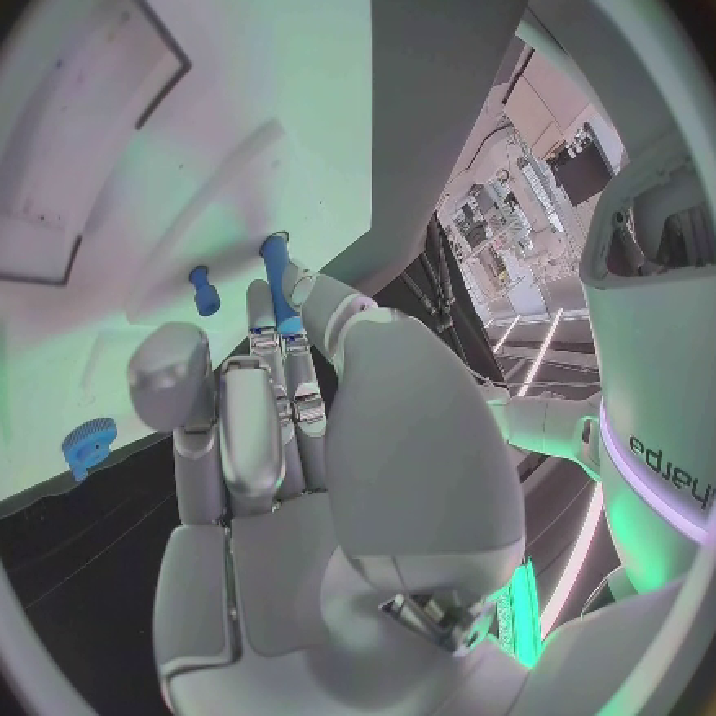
Q1. How far is the surface at <323, 165> from me, looking through this camera (inches)?
A1. 4.2

Q2. Point to a blue peg, then give the depth in inches.
A2. <278, 284>, 4.7 inches

Q3. Estimate the distance from the camera to the surface at <413, 230>. Answer in inches.
A3. 13.6

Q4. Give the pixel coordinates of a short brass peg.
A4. not visible

